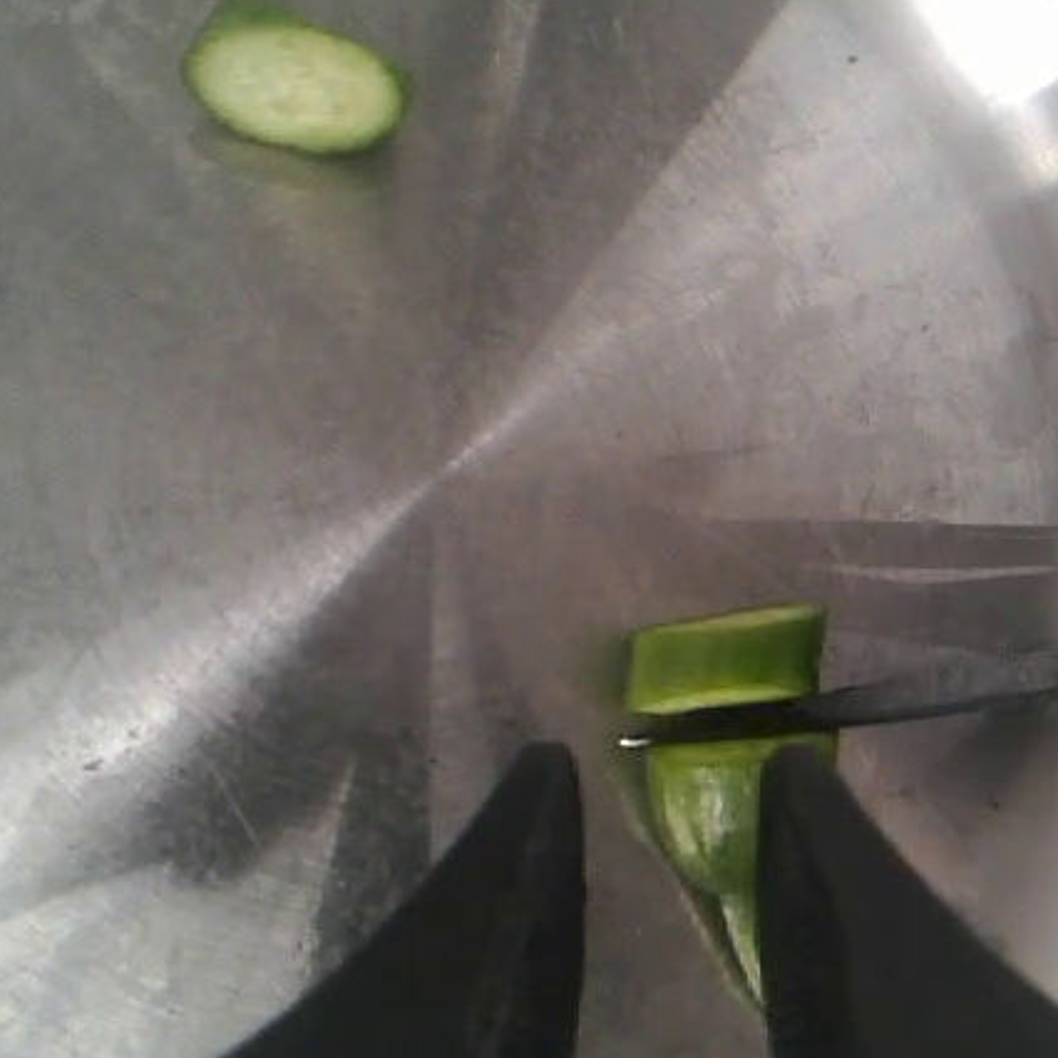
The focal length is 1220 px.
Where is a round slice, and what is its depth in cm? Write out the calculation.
Position in the image: (291, 80)
Edge pixels: (267, 144), (319, 29)
Apparent span = √((319 - 267)² + (144 - 29)²) = 126 px
True span ≈ 1.7 cm
Depth = focal length · true span / apparent span = 1220 · 1.7 / 126 = 16.5 cm
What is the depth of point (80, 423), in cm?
15.7
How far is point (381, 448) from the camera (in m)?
0.169
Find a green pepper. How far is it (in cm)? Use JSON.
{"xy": [723, 761], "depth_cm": 15.6}
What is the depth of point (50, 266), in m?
0.159
